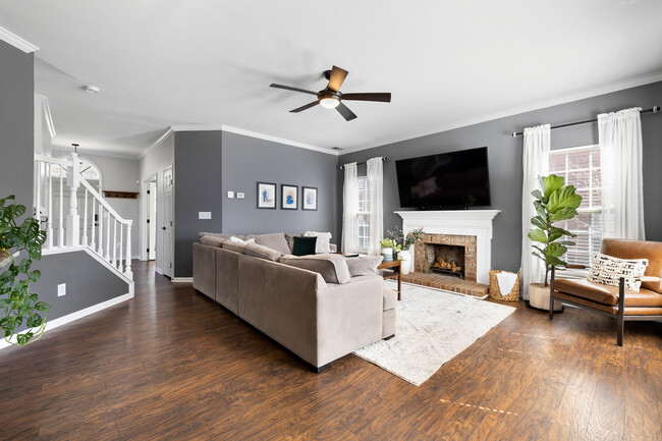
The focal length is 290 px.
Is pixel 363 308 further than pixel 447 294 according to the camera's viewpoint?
No

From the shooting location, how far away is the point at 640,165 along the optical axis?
11.1 feet

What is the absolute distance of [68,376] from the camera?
2.13 m

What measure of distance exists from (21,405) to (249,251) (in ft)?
6.03

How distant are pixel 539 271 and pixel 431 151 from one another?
102 inches

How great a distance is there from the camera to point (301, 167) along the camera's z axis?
6.38 m

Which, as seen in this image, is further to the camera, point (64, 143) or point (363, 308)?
point (64, 143)

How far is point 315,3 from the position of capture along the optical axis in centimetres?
221

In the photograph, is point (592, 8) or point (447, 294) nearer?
point (592, 8)

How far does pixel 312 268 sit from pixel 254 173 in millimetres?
3757

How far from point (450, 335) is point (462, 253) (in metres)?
2.61

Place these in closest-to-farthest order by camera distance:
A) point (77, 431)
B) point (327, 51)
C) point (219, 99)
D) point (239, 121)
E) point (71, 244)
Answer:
point (77, 431)
point (327, 51)
point (71, 244)
point (219, 99)
point (239, 121)

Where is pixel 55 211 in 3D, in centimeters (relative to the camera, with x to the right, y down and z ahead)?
(-615, -20, 657)

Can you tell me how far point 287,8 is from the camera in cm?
226

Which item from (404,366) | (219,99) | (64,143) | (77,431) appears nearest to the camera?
(77,431)

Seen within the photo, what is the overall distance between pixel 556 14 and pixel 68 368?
470 cm

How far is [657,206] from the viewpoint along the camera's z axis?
10.9 feet

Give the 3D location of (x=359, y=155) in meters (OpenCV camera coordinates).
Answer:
(0.63, -1.48, 6.67)

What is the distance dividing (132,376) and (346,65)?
3.32 m

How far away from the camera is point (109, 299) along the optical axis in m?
3.73

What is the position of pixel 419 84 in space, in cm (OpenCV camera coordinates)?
(106, -164, 354)

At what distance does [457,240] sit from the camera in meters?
5.00

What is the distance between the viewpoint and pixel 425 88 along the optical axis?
3.65 meters
